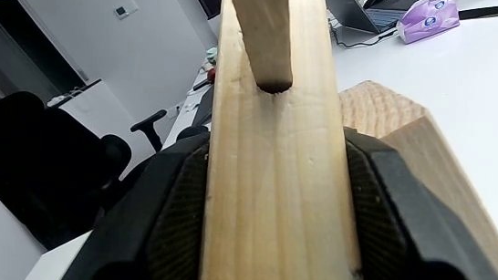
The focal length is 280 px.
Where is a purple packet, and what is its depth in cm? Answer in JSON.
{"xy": [432, 15], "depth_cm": 64.8}
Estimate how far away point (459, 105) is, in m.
0.427
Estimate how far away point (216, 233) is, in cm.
7.4
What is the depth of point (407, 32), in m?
0.681
